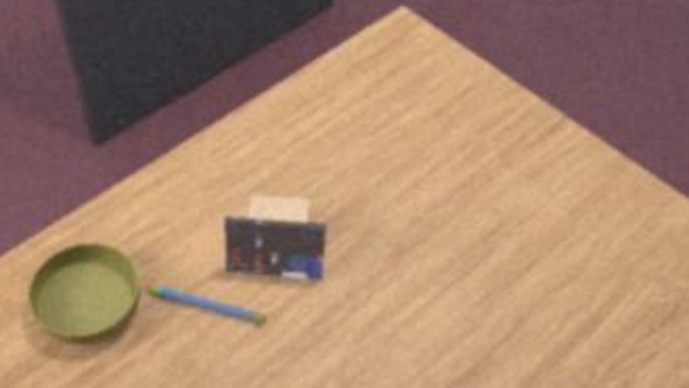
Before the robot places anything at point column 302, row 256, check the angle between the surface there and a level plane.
75 degrees.

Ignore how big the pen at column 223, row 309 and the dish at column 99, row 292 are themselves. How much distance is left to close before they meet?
8 millimetres.

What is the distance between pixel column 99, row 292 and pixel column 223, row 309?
136 millimetres.

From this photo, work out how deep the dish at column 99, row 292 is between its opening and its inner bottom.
25 millimetres.

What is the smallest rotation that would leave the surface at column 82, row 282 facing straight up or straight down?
0 degrees.

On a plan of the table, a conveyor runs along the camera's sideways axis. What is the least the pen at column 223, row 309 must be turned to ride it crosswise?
79 degrees.

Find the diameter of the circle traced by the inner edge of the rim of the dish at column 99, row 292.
111 millimetres.

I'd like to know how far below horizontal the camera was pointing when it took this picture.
51 degrees.

